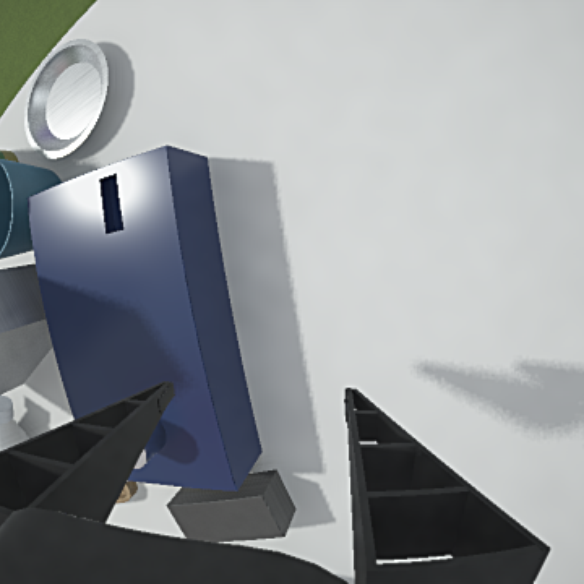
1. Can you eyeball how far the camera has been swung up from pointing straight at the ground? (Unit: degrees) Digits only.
18
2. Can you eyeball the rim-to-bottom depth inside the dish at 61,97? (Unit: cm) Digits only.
1
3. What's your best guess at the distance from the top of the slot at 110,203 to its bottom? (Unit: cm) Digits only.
1
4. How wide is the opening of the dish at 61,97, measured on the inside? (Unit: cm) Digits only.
9
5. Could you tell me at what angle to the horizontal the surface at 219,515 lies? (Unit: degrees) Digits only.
0
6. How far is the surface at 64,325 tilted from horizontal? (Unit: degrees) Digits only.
0
